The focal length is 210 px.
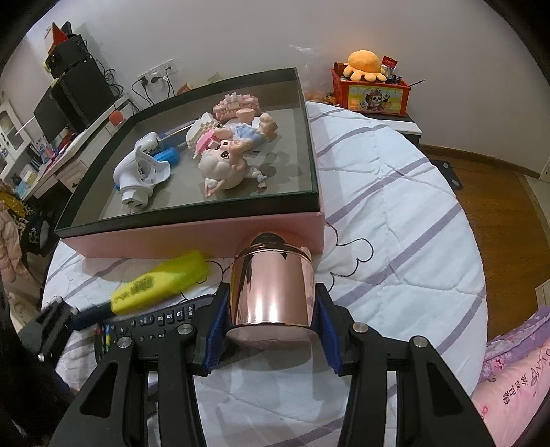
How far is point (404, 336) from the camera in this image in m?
0.099

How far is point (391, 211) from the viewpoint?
144 millimetres

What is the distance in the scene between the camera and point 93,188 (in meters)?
0.206

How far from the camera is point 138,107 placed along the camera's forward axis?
3.016ft

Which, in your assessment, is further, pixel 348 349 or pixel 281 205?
pixel 281 205

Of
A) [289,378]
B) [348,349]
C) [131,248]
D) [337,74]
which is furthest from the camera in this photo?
[337,74]

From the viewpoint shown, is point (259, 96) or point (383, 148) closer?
point (383, 148)

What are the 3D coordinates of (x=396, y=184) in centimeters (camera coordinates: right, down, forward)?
(10.8, -4.4, 15.6)

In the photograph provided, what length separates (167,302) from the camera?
14.3cm

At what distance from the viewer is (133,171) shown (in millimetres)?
171

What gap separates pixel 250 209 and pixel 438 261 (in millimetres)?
134

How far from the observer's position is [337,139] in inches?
7.75

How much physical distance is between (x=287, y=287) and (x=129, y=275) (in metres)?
0.159

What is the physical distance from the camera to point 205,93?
0.795 feet

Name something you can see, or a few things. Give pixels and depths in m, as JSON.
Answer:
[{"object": "rose-gold canister", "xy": [272, 285], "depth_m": 0.090}]

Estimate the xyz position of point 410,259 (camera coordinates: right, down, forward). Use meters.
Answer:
(0.096, 0.016, 0.123)

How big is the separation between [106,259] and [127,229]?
0.312 ft

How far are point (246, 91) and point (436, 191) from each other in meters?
0.258
